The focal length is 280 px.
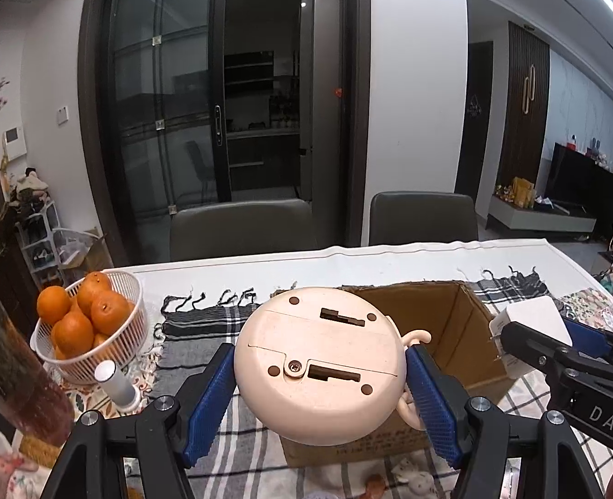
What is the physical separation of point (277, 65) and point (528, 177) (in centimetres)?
314.1

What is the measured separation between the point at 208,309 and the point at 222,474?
0.31 metres

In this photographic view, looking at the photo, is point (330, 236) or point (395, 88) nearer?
point (395, 88)

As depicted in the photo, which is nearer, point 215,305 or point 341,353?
point 341,353

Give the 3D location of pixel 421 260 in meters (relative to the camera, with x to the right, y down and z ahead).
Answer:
(0.279, 0.023, 0.644)

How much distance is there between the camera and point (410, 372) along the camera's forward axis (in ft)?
0.32

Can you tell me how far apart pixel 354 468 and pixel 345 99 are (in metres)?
1.59

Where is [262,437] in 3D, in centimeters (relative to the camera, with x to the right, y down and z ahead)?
(-5.8, 22.8, 28.7)

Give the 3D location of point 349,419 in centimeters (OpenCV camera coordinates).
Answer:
(1.4, 5.7, 8.1)

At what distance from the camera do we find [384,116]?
130.8 centimetres

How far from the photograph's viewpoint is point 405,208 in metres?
0.76

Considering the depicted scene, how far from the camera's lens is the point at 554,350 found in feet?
0.30

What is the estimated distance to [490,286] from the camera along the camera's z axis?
53.9 centimetres

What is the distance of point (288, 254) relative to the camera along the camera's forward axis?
676 millimetres

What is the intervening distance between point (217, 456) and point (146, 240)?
5.447ft

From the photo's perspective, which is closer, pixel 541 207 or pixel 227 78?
pixel 541 207

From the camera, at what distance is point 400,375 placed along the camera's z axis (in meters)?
0.09

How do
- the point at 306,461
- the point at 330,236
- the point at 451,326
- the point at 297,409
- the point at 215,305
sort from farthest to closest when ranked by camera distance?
the point at 330,236, the point at 215,305, the point at 451,326, the point at 306,461, the point at 297,409

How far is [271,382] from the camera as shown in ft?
0.29

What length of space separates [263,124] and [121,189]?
7.538 feet

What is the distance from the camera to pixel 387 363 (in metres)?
0.10

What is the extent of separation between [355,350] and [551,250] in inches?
39.98

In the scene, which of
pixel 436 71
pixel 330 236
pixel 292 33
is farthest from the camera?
pixel 292 33
